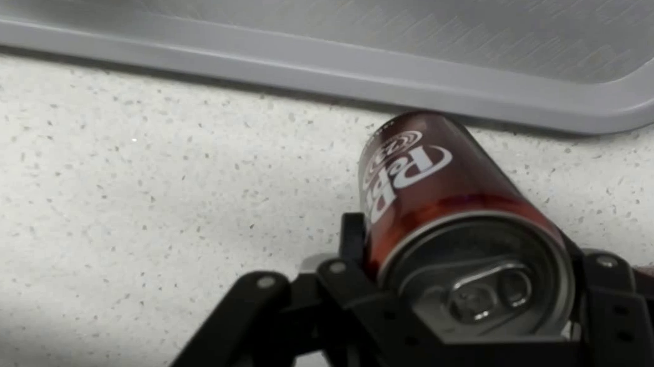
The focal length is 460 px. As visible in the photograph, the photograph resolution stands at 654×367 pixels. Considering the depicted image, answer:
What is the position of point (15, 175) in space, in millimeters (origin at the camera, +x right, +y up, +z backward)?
(-154, 4, -238)

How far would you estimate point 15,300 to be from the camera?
0.870 ft

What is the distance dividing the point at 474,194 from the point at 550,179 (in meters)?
0.12

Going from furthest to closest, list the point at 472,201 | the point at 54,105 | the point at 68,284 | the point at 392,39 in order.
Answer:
the point at 68,284 → the point at 54,105 → the point at 392,39 → the point at 472,201

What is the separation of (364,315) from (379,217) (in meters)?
0.05

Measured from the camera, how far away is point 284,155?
228mm

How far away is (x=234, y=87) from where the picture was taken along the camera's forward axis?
0.714 ft

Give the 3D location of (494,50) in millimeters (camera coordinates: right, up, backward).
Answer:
(76, 60, -202)

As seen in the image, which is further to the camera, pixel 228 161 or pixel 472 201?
pixel 228 161

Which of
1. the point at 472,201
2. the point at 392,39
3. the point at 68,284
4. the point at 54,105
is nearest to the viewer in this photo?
the point at 472,201

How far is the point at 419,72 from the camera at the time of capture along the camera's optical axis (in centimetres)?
20.0

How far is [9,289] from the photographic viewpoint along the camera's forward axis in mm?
263

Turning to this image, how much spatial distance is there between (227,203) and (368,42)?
4.21 inches

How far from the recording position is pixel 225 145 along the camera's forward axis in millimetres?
228

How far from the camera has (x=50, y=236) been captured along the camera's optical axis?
0.820 ft

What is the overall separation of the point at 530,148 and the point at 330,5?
0.387 feet

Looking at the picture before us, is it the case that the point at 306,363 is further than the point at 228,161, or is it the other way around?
the point at 306,363

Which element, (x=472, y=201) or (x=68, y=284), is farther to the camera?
(x=68, y=284)

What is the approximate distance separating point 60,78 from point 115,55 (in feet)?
0.14

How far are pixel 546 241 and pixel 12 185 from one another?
0.814 feet

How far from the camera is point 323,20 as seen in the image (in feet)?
0.66

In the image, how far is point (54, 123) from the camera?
8.97 inches

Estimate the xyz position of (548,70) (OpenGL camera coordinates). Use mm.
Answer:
(102, 52, -204)
